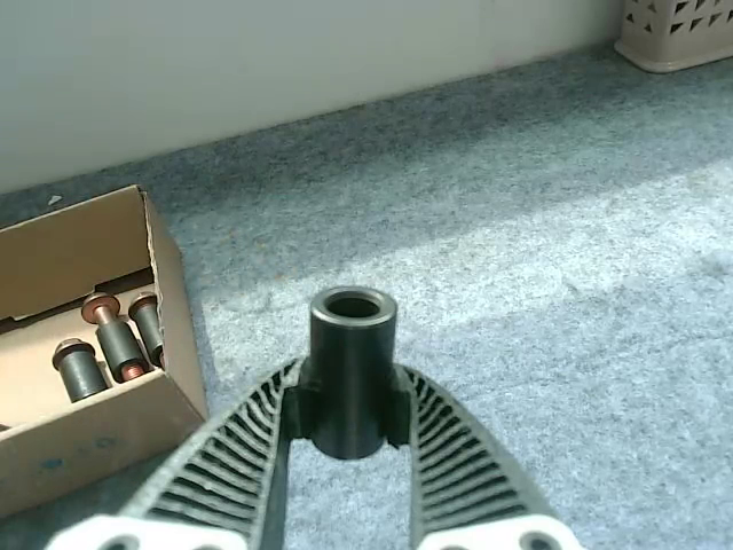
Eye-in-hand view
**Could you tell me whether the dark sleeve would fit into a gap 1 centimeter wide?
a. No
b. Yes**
a

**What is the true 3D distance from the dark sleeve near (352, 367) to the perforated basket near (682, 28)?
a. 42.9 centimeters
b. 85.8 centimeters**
a

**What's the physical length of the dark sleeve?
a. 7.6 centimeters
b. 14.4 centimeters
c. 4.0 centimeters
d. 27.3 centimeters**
c

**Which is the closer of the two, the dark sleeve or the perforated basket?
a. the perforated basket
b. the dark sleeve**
b

